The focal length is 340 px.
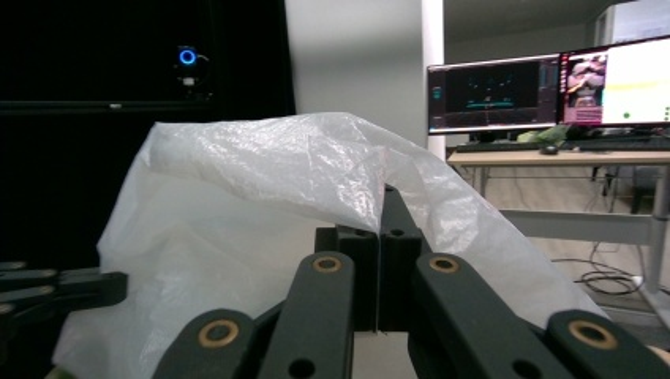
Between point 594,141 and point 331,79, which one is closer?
point 594,141

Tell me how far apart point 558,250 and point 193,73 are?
2.289 meters

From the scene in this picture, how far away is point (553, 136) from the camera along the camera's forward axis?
1565 mm

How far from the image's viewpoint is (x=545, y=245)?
2.216m

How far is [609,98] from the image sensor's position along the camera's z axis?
4.933 feet

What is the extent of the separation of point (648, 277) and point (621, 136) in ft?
2.246

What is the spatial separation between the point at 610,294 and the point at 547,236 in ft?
1.259

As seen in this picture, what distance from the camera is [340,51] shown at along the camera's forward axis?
5.923 ft

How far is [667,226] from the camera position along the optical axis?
1.533m

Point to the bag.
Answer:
(261, 206)

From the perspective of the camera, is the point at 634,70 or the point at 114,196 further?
the point at 634,70

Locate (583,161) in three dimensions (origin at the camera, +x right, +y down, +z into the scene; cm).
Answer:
(93.6, -10.1, 127.8)

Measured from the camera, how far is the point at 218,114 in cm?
155.4

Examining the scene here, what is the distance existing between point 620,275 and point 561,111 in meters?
0.947

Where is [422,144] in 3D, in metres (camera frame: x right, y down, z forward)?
(0.455, -0.228, 1.769)

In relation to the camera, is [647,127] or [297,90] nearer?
[647,127]

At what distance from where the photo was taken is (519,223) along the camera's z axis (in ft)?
5.796

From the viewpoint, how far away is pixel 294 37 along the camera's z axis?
1881 mm
